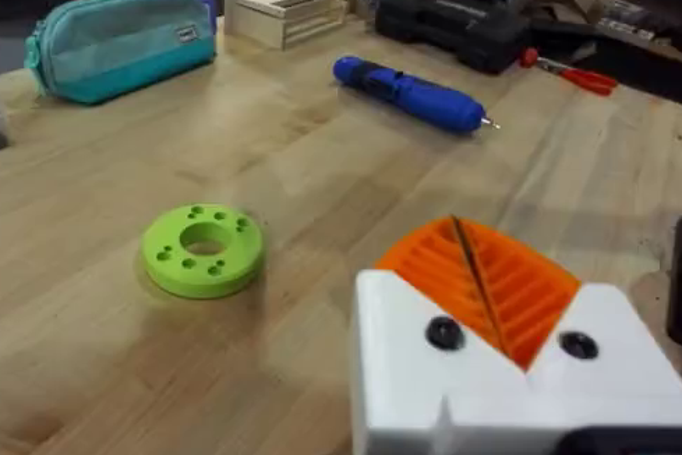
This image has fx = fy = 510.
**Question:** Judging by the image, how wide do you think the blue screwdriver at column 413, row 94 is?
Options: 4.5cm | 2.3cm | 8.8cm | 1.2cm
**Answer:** 4.5cm

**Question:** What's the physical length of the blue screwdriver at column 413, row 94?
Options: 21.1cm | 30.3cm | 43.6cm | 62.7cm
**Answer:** 21.1cm

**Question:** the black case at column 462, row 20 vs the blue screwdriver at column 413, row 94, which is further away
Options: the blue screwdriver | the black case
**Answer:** the black case

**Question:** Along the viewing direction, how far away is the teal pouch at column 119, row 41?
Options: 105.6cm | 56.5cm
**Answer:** 56.5cm

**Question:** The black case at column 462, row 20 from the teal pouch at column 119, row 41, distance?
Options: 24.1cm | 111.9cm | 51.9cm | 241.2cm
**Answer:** 51.9cm

